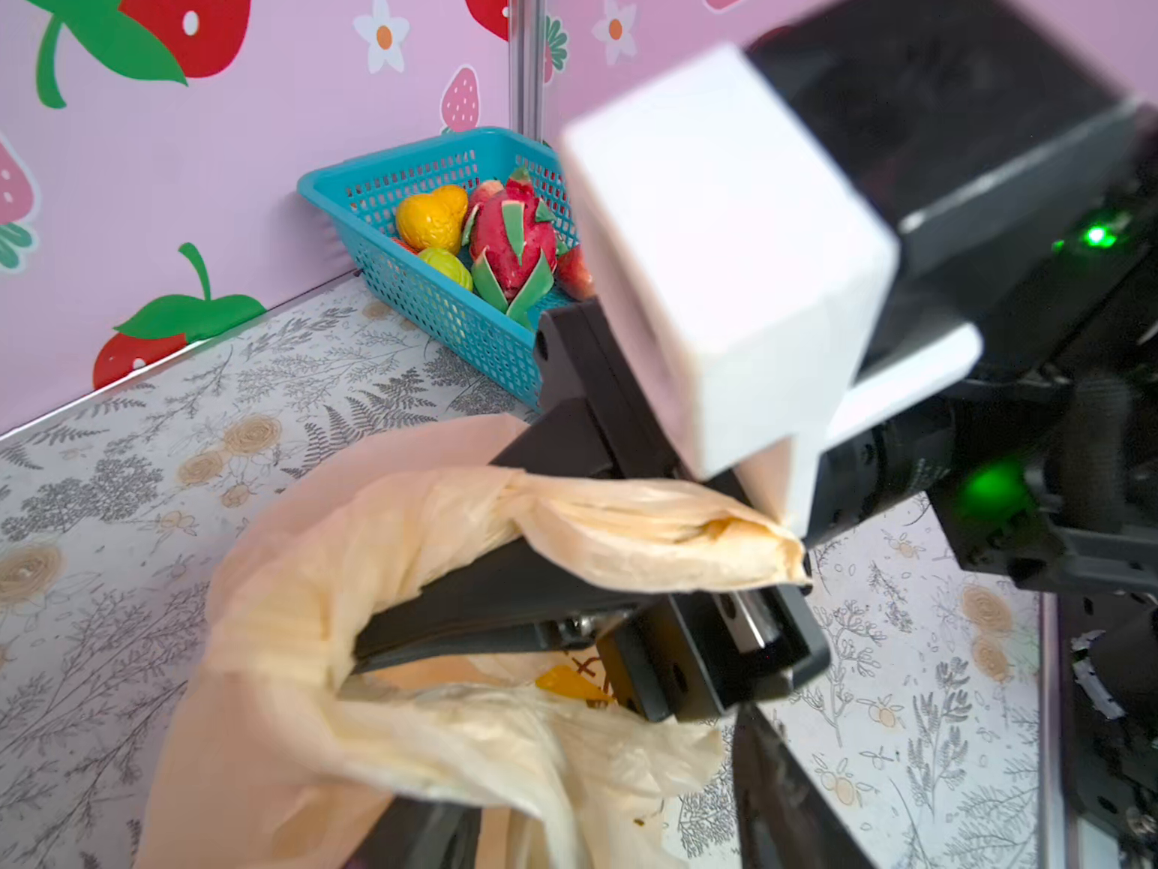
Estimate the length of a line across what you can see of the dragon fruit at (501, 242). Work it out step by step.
Physical size ~ 8.8 cm
Edges: (475, 260), (550, 211)
Size in the image = sqrt((550 - 475)**2 + (260 - 211)**2) = 90 px
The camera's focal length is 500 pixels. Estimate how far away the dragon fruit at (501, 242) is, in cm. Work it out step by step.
Depth = focal length * physical size / size in the image = 500 * 8.8 / 90 = 48.9 cm
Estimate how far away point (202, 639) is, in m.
0.307
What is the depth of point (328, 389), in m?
0.446
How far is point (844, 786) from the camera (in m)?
0.304
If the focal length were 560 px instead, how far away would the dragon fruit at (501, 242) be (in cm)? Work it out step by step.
Depth = focal length * physical size / size in the image = 560 * 8.8 / 90 = 54.8 cm
